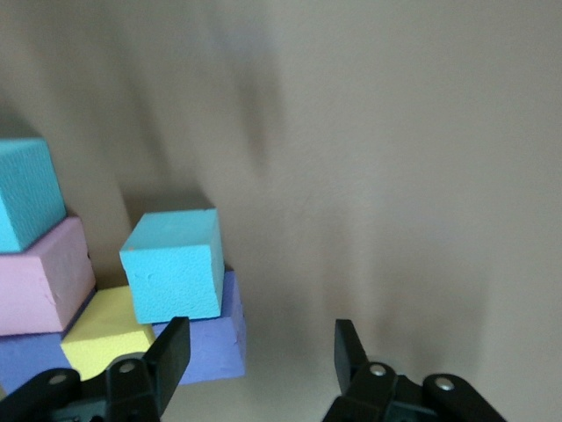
teleop check: sideways distance from claw to the light blue block at column 173, row 266 in mm? Answer: left 59
Where does the pink block at column 39, row 277 sit laterally compared with the fingertips in mm? Answer: left 148
If the end effector travels 30 millimeters straight along where it's pointed, does it stop short of the light blue block at column 173, row 266? Answer: Yes
